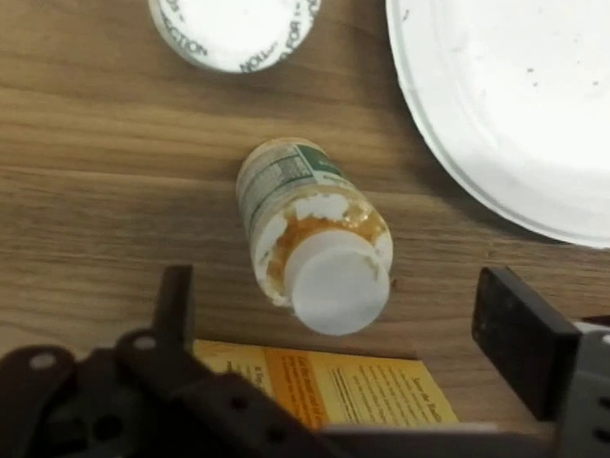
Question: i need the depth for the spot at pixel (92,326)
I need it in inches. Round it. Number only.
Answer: 10

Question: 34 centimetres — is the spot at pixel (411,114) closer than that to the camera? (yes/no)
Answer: yes

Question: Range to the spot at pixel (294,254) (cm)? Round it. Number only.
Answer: 16

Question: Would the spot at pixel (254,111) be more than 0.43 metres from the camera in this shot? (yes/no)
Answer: no

